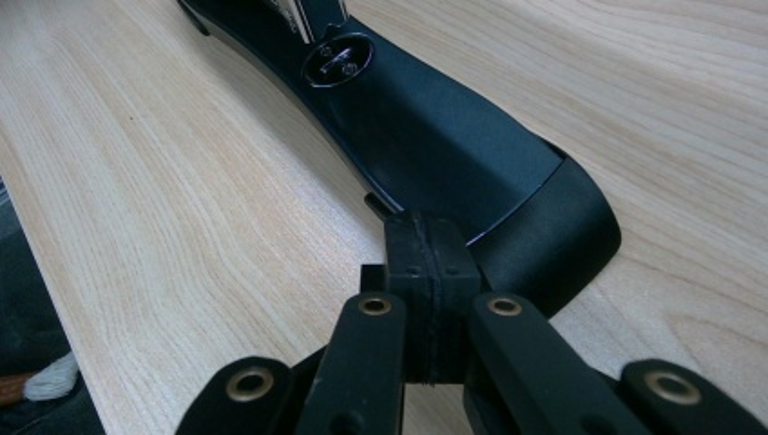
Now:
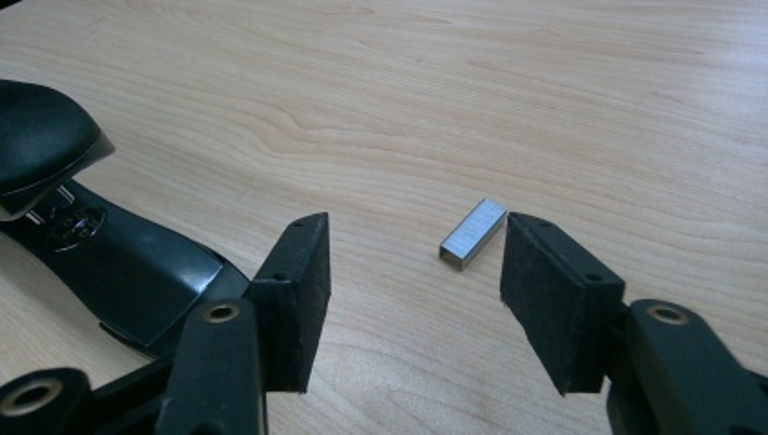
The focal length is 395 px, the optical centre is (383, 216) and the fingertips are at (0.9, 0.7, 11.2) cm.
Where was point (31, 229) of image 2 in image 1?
[283, 42]
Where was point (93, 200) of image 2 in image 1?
[355, 26]
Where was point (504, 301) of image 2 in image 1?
out of view
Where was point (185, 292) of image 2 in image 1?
[501, 187]
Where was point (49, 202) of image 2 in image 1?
[325, 13]
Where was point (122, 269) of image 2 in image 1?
[402, 129]
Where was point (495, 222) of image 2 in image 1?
out of view
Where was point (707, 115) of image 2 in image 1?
out of view
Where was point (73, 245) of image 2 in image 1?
[333, 83]
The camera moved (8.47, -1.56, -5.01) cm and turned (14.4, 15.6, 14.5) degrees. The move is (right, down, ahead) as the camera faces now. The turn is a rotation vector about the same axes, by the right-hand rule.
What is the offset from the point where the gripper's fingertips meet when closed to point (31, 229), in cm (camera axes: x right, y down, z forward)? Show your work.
Match in image 1: (283, 42)
Lens distortion: small
Without the rotation = (283, 42) rotated by (-14.4, -15.6, -14.5) degrees = (137, 182)
Disparity in x = 137 - 31 = 106 px
Pixels from centre = 137 - 383 = -246 px
Depth = (focal length * move right - pixels from centre * move ahead) / disparity = (395 * 8.47 - (-246) * (-5.01)) / 106 = (3345.65 - 1232.46) / 106 = 2113.19 / 106 = 19.9 cm
Right of the camera ~ -17.9 cm
Down from the camera ~ 0.6 cm
From the fingertips = (right, down, depth) - fingertips = (-17.9, 0.6, 19.9) - (0.9, 0.7, 11.2) = (-18.8, -0.1, 8.7) cm
Between the fingers? no
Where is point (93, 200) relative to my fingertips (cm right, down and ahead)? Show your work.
Match in image 1: (355, 26)
Lens distortion: small
Without the rotation = (355, 26) rotated by (-14.4, -15.6, -14.5) degrees = (214, 154)
Disparity in x = 214 - 93 = 121 px
Pixels from centre = 214 - 383 = -169 px
Depth = (focal length * move right - pixels from centre * move ahead) / disparity = (395 * 8.47 - (-169) * (-5.01)) / 121 = (3345.65 - 846.69) / 121 = 2498.96 / 121 = 20.7 cm
Right of the camera ~ -15.4 cm
Down from the camera ~ -0.9 cm
From the fingertips = (right, down, depth) - fingertips = (-15.4, -0.9, 20.7) - (0.9, 0.7, 11.2) = (-16.3, -1.6, 9.5) cm
Between the fingers? no
